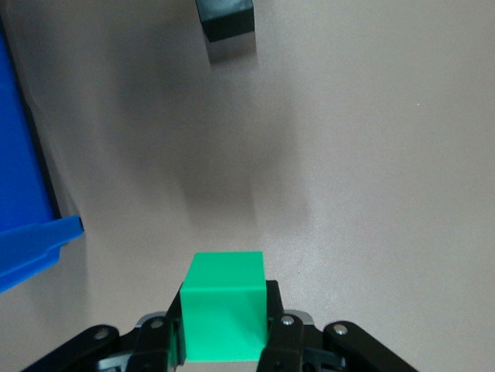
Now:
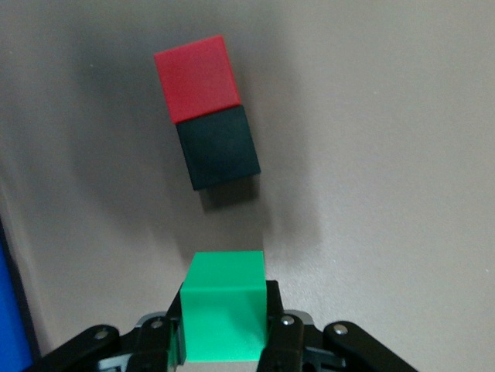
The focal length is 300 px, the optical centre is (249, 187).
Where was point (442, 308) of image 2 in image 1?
[383, 138]
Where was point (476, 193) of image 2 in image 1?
[410, 35]
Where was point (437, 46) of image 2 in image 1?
out of view
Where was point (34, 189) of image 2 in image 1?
[42, 44]
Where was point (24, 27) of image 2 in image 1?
out of view
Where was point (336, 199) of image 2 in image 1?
[290, 44]
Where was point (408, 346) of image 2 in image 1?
[355, 172]
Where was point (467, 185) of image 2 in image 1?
[403, 29]
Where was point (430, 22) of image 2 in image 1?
out of view
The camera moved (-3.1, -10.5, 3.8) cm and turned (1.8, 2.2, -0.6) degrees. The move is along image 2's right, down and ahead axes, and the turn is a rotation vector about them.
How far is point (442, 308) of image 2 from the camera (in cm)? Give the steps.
Same point in image 1: (383, 138)
Lens distortion: small
With the camera's turn undone = (383, 138) rotated by (-1.8, -2.2, 0.6) degrees = (369, 150)
Disparity in y = 150 − 308 = -158 px
Pixels from centre = 150 − 187 = -37 px
Depth = (focal length × move down − pixels from centre × move ahead) / disparity = (300 × (-10.5) − (-37) × 3.8) / (-158) = (-3150 − (-140.6)) / (-158) = -3009.4 / (-158) = 19.0 cm
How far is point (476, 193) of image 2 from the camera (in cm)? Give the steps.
Same point in image 1: (410, 35)
Lens distortion: small
With the camera's turn undone = (410, 35) rotated by (-1.8, -2.2, 0.6) degrees = (395, 51)
Disparity in y = 51 − 193 = -142 px
Pixels from centre = 51 − 187 = -136 px
Depth = (focal length × move down − pixels from centre × move ahead) / disparity = (300 × (-10.5) − (-136) × 3.8) / (-142) = (-3150 − (-516.8)) / (-142) = -2633.2 / (-142) = 18.5 cm
